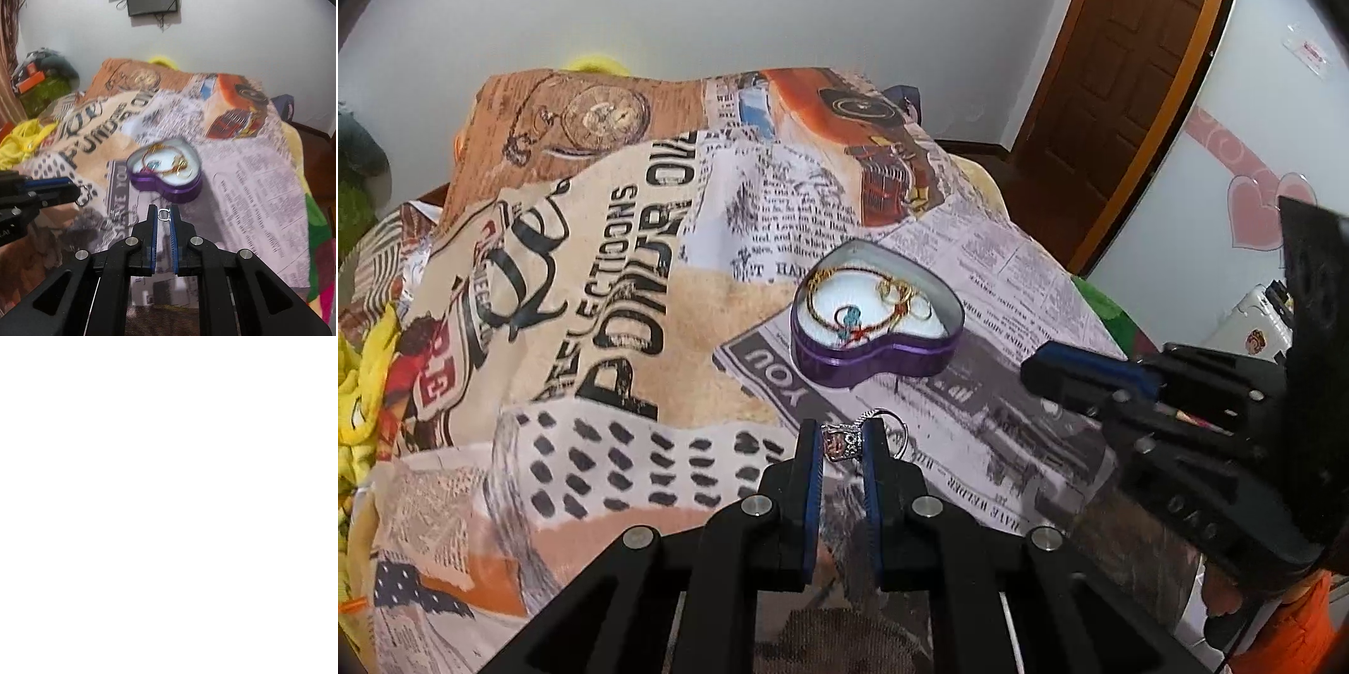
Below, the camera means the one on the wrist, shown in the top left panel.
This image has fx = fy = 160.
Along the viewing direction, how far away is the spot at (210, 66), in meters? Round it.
Somewhere near 1.13 meters.

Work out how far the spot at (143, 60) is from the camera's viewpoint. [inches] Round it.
It's about 46 inches away.

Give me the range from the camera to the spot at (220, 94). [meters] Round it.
The spot at (220, 94) sits about 0.52 meters away.

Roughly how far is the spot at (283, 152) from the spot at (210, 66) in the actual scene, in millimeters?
Somewhere around 1201 millimeters.

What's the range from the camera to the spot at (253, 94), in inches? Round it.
The camera is 20 inches from the spot at (253, 94).

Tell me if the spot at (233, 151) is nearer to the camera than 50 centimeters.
yes

